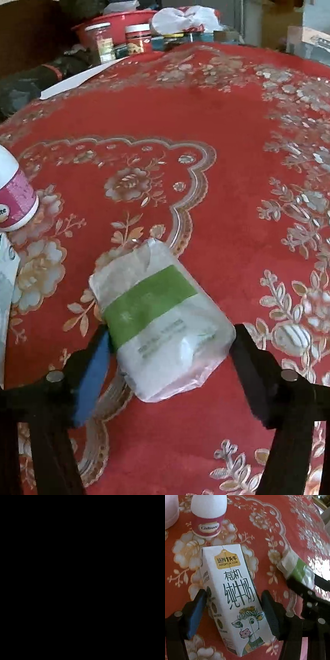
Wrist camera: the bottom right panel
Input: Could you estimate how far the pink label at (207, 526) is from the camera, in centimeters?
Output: It's 14.4 cm away.
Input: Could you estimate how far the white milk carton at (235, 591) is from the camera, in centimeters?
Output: It's 10.7 cm away.
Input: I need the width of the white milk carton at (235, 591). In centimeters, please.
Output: 5.0 cm wide.
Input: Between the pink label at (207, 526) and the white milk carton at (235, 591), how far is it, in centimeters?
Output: Looks like 9.2 cm.
